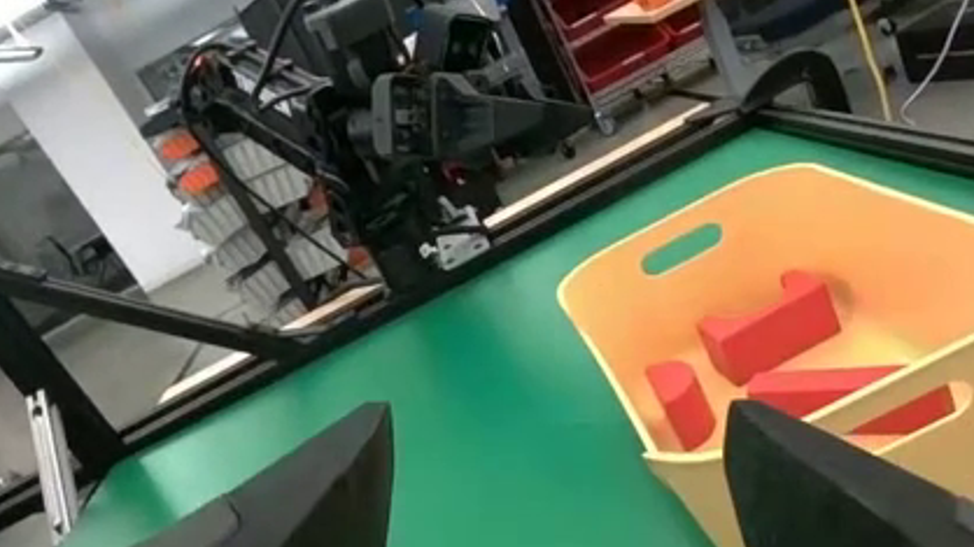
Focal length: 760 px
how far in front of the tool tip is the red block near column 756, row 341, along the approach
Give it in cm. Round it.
24

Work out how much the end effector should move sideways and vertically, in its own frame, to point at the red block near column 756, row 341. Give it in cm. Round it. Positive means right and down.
12, 9

